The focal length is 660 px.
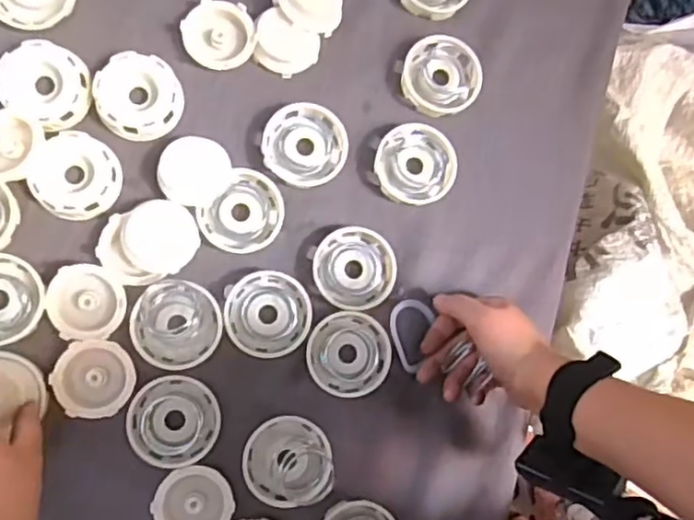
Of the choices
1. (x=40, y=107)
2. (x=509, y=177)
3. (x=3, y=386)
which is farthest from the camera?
(x=509, y=177)

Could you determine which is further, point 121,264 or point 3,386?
point 121,264

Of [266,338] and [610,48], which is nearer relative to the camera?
[266,338]

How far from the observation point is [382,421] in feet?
1.609

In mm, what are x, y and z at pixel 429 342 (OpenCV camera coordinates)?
(62, 62, 493)

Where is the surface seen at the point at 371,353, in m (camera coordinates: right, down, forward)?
(0.019, 0.070, 0.489)

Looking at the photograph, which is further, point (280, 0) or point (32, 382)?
point (280, 0)

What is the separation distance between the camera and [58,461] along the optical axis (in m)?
0.436

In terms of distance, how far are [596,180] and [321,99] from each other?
0.854 ft

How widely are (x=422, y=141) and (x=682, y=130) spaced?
28.6 cm

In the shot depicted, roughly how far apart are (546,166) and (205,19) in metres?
0.285

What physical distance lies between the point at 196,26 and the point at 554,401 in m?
0.367

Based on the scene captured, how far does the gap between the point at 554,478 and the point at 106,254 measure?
0.342 meters

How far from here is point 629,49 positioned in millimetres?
614

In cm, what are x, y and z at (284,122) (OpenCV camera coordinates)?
(-4.7, -10.2, 49.3)

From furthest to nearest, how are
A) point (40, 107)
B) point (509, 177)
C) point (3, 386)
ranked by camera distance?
1. point (509, 177)
2. point (40, 107)
3. point (3, 386)

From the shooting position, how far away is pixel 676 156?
24.72 inches

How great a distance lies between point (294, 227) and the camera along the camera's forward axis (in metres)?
0.499

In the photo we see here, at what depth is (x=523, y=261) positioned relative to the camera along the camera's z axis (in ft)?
1.694

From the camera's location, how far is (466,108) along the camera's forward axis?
52.1 cm

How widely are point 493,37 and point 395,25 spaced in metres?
0.081

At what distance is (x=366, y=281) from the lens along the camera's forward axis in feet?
1.618

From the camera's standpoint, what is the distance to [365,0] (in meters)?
0.523
